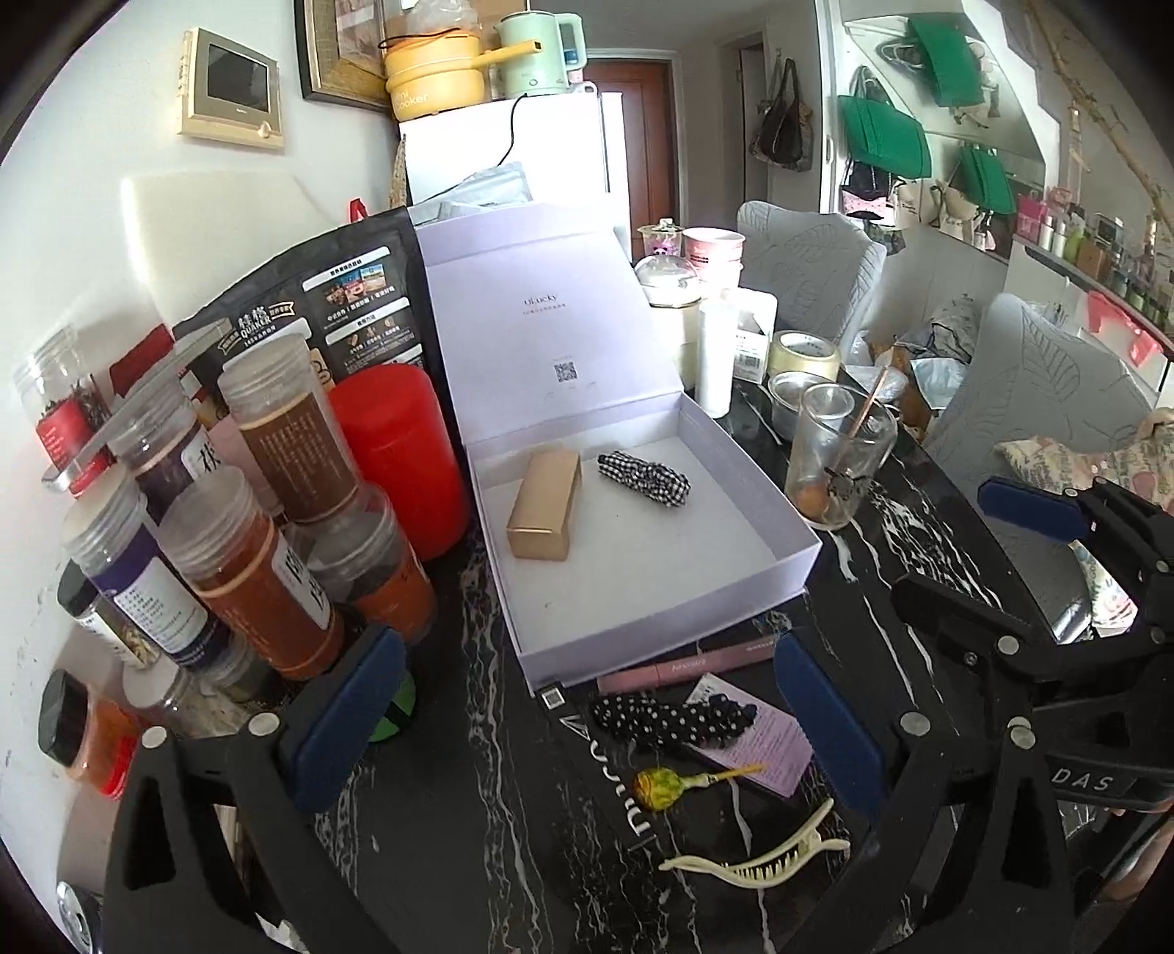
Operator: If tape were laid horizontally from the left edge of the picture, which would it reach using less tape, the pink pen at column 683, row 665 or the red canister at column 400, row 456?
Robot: The red canister.
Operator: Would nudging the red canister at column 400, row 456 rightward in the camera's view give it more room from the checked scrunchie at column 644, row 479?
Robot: No.
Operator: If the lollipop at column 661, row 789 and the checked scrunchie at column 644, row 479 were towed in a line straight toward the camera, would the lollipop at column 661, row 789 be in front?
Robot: Yes.
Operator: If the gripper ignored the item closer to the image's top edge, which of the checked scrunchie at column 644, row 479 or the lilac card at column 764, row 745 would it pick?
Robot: The lilac card.
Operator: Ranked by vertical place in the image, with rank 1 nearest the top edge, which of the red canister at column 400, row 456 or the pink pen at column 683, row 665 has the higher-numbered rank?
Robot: The pink pen.
